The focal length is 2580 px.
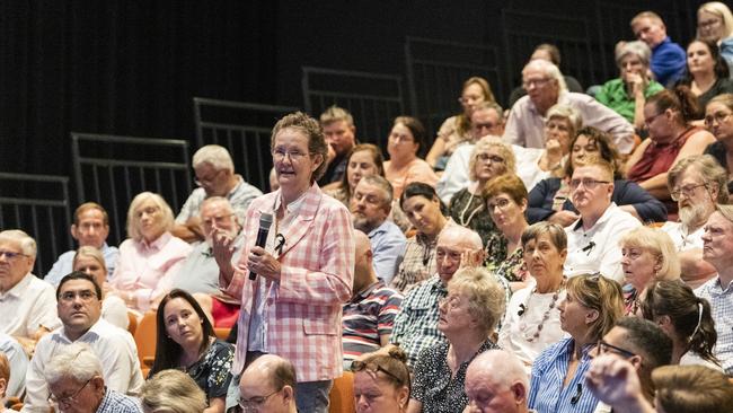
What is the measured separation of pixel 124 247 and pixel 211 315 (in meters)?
2.39

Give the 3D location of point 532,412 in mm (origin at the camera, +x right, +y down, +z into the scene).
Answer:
(473, 585, 7327)

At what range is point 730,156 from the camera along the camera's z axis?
11.8 metres

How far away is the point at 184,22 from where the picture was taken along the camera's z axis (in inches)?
730

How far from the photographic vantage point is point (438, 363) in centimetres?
861

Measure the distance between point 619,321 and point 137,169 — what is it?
1164cm

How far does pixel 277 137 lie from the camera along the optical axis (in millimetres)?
8042

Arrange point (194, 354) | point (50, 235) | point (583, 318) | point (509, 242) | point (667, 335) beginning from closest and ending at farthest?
1. point (667, 335)
2. point (583, 318)
3. point (194, 354)
4. point (509, 242)
5. point (50, 235)

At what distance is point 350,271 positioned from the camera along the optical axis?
8.11 metres

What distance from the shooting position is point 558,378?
811 cm

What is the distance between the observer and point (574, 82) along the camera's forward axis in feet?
50.1

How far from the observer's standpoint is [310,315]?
8057 millimetres

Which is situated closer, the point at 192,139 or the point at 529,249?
the point at 529,249

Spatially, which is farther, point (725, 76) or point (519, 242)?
point (725, 76)

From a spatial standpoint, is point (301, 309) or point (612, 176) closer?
point (301, 309)

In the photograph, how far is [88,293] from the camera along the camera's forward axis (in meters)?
10.5

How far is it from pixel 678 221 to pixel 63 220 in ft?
22.5

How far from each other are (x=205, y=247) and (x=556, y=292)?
3.77 metres

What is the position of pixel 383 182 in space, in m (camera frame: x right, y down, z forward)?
(0.09, -0.12, 12.60)

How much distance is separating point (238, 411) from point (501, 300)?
0.95 metres

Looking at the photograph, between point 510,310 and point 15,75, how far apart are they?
26.1 feet

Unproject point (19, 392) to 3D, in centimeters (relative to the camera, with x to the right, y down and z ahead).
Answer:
(-151, 81, 1120)

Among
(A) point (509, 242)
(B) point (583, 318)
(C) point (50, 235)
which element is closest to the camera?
(B) point (583, 318)
